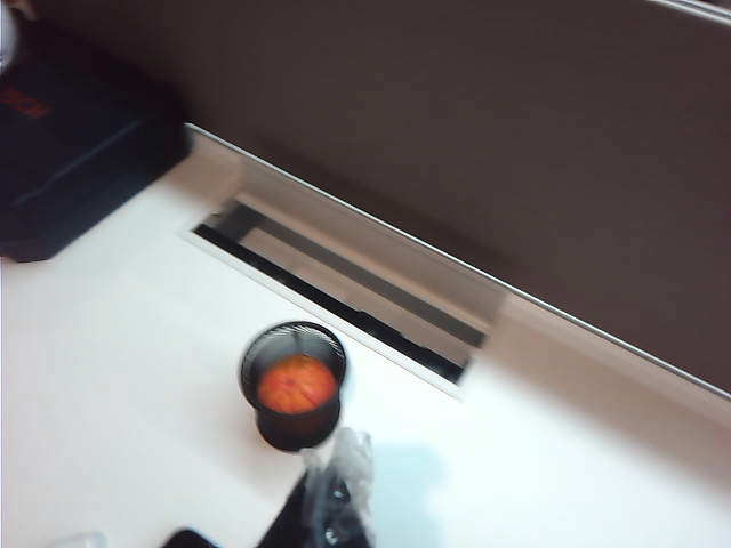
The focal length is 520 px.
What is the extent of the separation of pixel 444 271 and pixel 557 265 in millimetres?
124

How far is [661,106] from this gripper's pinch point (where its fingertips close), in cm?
36.4

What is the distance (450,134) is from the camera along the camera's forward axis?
476 millimetres

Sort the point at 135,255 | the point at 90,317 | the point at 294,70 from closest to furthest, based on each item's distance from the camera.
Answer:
the point at 294,70 → the point at 90,317 → the point at 135,255

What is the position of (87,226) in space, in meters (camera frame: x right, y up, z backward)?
(-0.342, 0.055, -0.627)

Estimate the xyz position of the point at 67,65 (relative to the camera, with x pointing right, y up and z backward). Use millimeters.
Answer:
(-403, 274, -690)

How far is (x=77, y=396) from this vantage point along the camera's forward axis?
517 millimetres

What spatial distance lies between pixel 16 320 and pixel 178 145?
283 millimetres

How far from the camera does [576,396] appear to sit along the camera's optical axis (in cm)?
54.0

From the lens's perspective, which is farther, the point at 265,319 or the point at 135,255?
the point at 135,255

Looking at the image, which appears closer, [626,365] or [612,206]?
[612,206]

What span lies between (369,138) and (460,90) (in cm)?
13.0

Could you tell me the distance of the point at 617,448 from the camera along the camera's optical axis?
510 millimetres

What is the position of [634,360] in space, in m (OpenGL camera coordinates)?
(0.285, -0.096, -0.568)

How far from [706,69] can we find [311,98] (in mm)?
356

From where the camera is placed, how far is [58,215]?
0.577m

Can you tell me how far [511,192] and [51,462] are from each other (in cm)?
49.3

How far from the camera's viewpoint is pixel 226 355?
551 millimetres

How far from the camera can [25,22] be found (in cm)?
74.3

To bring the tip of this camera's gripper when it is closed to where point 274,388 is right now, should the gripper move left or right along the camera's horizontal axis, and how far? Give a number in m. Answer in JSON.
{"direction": "left", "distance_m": 0.076}

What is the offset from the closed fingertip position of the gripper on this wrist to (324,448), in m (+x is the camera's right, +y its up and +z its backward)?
(-0.036, -0.131, -0.403)

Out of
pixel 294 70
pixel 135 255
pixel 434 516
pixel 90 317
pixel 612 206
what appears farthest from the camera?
pixel 135 255

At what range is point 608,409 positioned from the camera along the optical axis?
53.3cm

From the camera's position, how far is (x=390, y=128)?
51.5cm

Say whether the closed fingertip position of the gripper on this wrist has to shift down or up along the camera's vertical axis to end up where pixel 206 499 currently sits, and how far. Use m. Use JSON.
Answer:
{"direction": "down", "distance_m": 0.166}

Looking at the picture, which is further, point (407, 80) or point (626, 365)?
point (626, 365)

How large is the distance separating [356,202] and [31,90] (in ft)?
1.433
